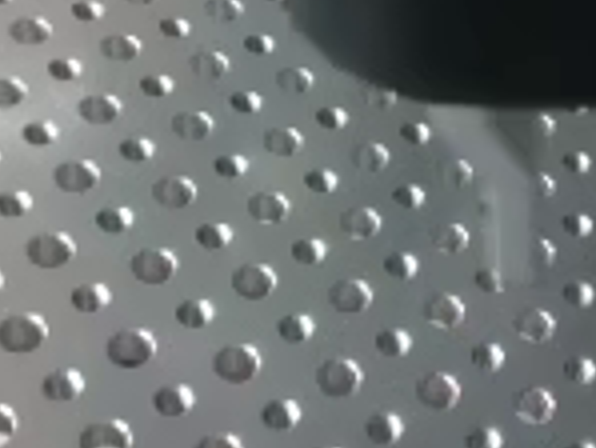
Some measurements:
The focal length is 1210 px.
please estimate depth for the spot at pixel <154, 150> 27.8 cm
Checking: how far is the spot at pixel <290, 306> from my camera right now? 25.5 cm
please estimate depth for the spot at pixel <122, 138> 27.9 cm
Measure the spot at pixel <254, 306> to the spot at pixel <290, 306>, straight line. 0.7 cm
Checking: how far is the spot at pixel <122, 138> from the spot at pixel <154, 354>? 5.6 cm
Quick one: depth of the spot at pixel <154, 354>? 24.6 cm
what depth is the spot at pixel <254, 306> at 25.4 cm
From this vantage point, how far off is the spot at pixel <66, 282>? 25.4 cm
